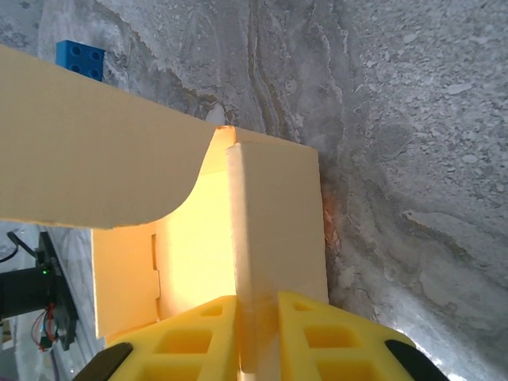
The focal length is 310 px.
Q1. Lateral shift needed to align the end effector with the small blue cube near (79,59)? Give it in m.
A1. Close to 0.161 metres to the left.

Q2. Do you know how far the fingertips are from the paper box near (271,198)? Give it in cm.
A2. 3.3 centimetres.

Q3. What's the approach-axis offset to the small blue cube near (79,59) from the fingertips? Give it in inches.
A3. Estimated 9.4 inches.

